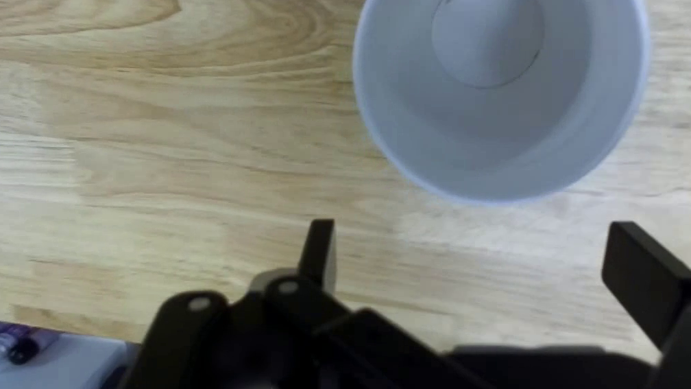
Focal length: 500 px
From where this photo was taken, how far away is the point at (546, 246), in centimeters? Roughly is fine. 31cm
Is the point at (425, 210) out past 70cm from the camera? no
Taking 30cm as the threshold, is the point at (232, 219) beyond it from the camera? yes
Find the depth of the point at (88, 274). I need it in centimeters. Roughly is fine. 41cm
